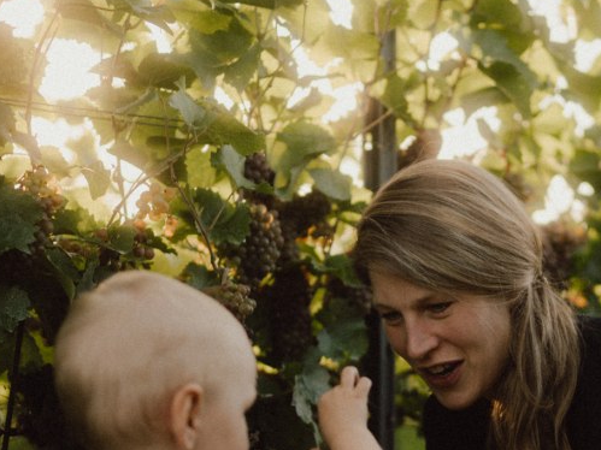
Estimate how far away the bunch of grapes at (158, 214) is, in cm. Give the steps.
Edges: (157, 184), (157, 235)
Real size ≈ 10.7 cm
Size in pixels = 235 − 184 = 51 px
Focal length ≈ 1060 px
Distance from the camera = focal length × real size / size in pixels = 1060 × 10.7 / 51 = 222.4 cm
